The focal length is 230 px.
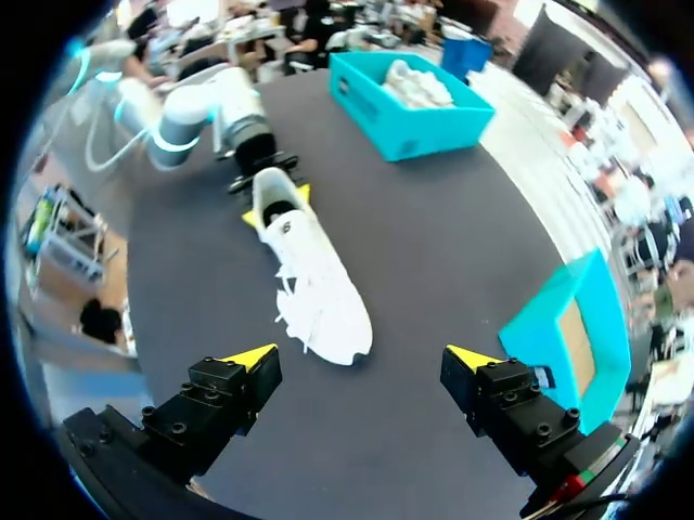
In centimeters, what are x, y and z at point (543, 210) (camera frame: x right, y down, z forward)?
(177.3, -54.7, 166.1)

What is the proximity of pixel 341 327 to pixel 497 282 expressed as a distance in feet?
1.023

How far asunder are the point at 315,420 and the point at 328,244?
26.0cm

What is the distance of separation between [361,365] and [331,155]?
41.2cm

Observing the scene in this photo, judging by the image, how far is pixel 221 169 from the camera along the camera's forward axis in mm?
411

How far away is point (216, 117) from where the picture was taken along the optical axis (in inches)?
11.36

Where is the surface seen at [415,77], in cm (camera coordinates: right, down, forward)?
(14.5, -51.2, 44.7)

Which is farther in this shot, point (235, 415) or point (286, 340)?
point (286, 340)

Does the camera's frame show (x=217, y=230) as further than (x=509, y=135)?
No

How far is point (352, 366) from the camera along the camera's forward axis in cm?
31.3

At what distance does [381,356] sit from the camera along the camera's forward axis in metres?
0.322

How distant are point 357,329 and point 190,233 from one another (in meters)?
0.369

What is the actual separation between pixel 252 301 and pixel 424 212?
345 mm

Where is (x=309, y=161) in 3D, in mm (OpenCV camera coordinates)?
(-110, -219, 434)

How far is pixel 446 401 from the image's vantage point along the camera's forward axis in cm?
30.5

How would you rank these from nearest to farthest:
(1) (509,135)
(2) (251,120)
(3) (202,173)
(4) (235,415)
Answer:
(4) (235,415) < (2) (251,120) < (3) (202,173) < (1) (509,135)

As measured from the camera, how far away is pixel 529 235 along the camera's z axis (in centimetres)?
44.0

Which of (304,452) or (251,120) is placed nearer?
(304,452)

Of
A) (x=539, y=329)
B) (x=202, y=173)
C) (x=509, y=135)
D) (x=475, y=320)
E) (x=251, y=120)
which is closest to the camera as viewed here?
(x=539, y=329)

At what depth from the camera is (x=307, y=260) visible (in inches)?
10.73

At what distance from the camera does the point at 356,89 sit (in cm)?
41.4

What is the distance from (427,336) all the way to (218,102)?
22.13 inches

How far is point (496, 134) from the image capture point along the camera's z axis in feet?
6.594
